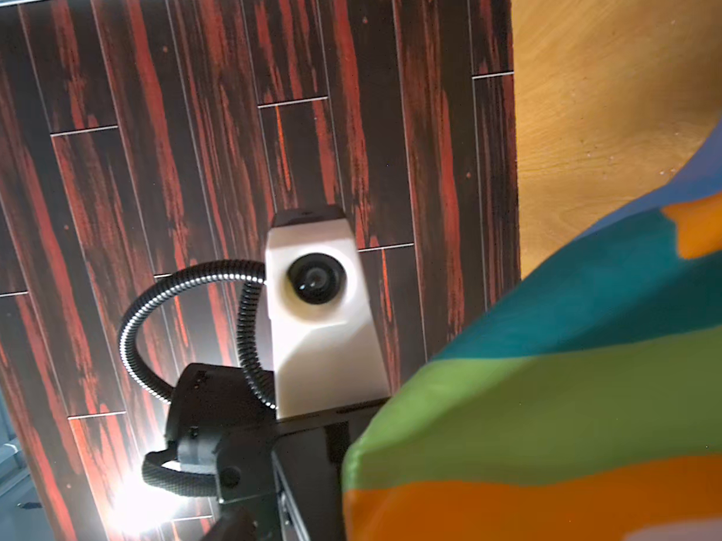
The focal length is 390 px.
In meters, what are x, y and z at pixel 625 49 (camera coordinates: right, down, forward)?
(0.203, -0.157, 0.302)

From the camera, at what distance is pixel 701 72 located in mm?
231

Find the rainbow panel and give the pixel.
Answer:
(659, 437)

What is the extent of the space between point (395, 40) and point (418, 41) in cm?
3.6

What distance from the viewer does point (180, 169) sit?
67.0 centimetres

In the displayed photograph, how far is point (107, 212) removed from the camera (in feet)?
2.259

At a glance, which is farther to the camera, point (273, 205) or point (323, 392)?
point (273, 205)

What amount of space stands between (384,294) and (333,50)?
37.0 centimetres

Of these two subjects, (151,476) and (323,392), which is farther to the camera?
(151,476)

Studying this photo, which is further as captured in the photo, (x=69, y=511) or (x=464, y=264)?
(x=69, y=511)

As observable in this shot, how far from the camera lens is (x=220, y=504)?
0.146 metres

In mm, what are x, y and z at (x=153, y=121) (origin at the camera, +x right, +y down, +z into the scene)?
(-329, -220, 662)

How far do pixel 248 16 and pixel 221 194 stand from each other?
0.253m

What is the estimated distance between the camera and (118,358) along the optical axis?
72.8cm

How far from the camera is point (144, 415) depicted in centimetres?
74.3

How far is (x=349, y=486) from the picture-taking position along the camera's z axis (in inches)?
4.23

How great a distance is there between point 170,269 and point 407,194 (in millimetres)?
425

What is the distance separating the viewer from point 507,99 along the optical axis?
24.61 inches
